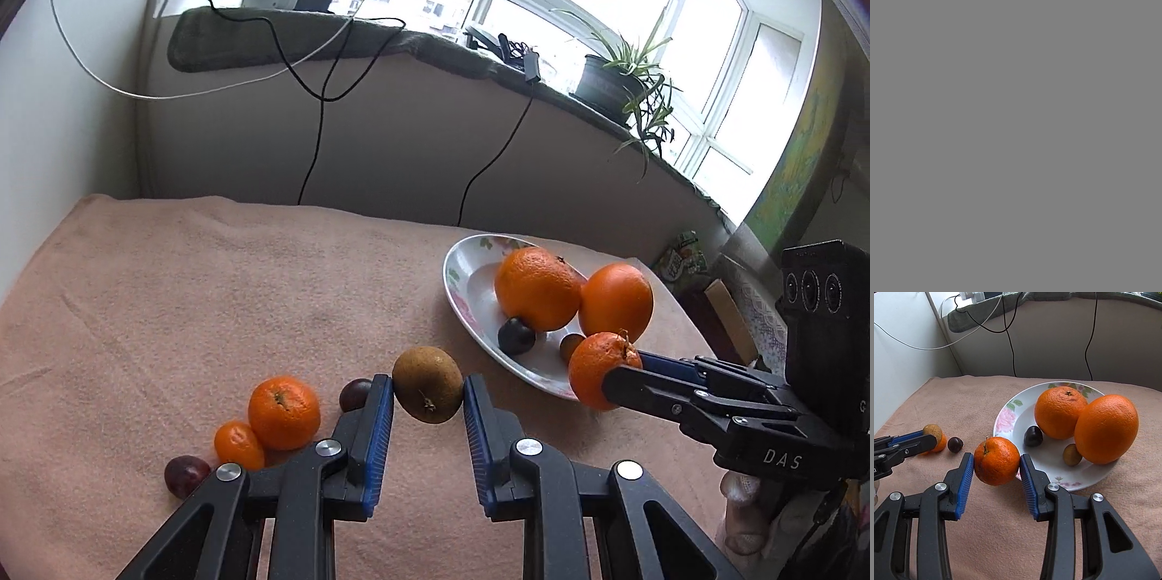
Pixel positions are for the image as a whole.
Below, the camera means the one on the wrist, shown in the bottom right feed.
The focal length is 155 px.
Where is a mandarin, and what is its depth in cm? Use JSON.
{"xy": [996, 461], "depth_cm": 10.9}
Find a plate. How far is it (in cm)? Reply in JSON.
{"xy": [1006, 415], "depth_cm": 22.8}
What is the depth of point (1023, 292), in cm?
30.1
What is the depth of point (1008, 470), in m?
0.109
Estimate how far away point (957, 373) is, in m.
0.628
